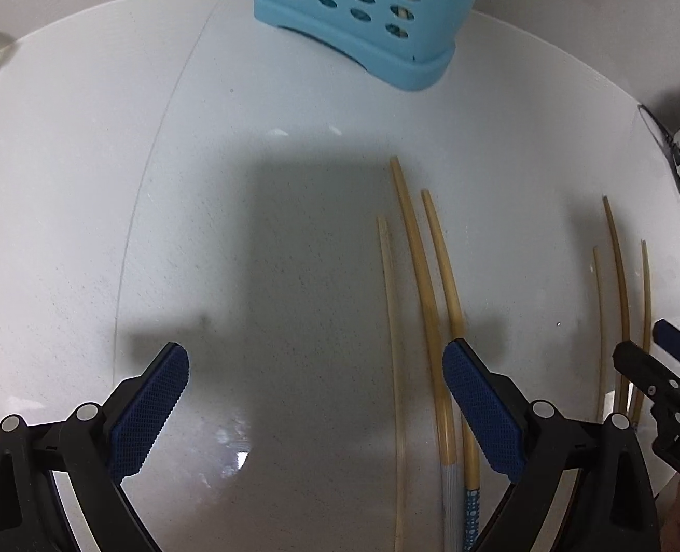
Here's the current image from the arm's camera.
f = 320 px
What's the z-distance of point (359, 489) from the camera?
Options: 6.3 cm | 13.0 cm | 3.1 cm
13.0 cm
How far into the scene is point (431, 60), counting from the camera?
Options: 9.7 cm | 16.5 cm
16.5 cm
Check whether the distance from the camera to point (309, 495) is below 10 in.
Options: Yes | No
Yes
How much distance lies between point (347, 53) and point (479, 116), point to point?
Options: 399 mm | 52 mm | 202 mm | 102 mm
102 mm
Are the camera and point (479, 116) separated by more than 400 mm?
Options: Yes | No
No
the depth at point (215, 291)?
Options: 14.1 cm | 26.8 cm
14.1 cm
